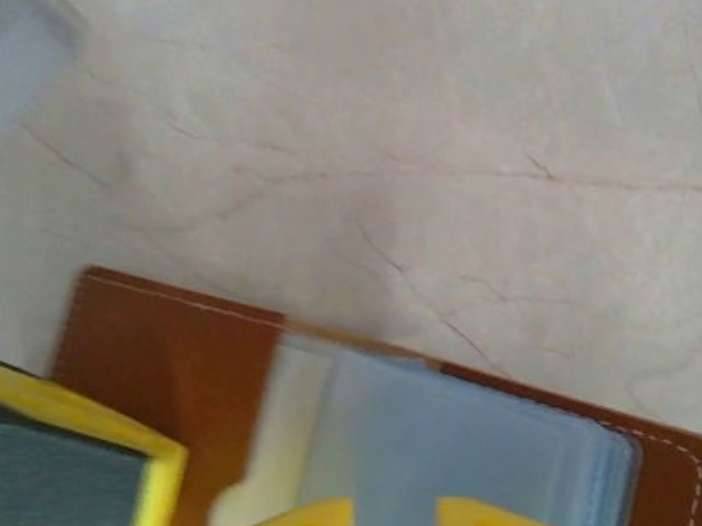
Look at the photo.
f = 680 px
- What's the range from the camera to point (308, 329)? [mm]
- 162 millimetres, roughly.
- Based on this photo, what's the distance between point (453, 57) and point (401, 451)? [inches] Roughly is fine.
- Around 4 inches.
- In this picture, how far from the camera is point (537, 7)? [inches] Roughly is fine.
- It's about 6 inches away.
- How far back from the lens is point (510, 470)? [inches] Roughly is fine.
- It's roughly 6 inches from the lens.
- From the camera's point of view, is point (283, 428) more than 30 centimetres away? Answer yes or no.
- No
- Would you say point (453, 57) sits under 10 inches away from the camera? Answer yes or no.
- Yes
